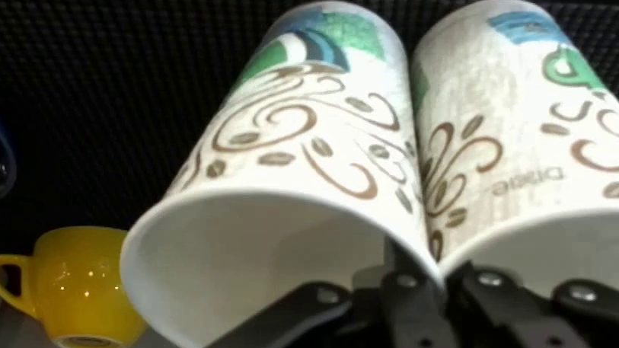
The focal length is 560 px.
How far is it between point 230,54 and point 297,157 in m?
0.099

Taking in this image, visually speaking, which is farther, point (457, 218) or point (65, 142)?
point (65, 142)

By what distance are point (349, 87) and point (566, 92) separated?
0.063m

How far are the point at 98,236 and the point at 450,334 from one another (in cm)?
28.7

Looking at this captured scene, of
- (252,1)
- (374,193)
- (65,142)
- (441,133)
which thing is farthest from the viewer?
(65,142)

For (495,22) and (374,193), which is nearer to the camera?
(374,193)

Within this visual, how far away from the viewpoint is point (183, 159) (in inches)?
11.16

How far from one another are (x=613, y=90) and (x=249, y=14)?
0.159 meters

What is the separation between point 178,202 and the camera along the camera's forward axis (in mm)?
137

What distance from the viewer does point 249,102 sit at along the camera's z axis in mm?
162

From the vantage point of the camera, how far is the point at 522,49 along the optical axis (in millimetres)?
179

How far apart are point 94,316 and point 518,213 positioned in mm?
278

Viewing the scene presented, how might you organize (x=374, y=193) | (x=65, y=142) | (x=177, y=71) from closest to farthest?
1. (x=374, y=193)
2. (x=177, y=71)
3. (x=65, y=142)

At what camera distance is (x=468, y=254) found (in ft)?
0.446

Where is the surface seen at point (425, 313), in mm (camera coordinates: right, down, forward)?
(22, 27, 107)

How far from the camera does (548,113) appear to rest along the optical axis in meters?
0.154

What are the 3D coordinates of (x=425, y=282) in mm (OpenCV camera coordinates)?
(27, 25, 126)

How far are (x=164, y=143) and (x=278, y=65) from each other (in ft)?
0.379

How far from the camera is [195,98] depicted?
245 millimetres

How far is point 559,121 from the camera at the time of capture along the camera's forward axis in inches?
5.97

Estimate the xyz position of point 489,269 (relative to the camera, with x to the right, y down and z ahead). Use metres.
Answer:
(0.042, 0.023, 0.130)

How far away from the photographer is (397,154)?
0.154 metres

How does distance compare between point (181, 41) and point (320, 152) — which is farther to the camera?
point (181, 41)
